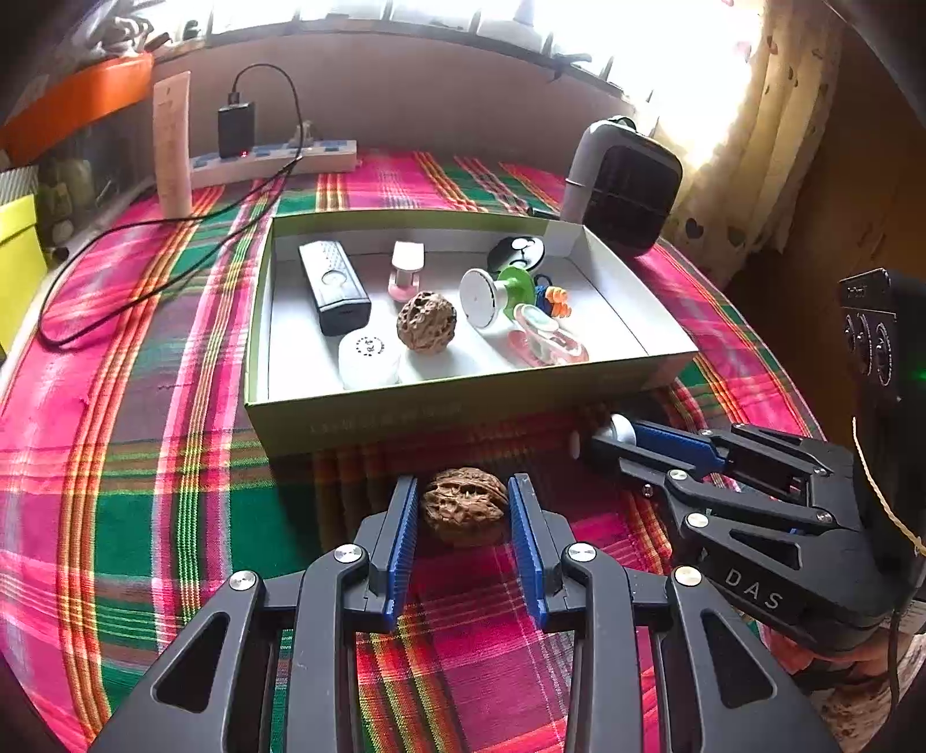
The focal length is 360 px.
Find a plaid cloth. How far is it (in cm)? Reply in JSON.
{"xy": [172, 490], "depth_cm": 10.6}
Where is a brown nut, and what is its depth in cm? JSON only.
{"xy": [464, 503], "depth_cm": 10.7}
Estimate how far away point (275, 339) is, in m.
0.163
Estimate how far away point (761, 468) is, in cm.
11.4
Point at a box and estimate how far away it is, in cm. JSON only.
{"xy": [297, 401], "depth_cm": 10.8}
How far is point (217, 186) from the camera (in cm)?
28.0
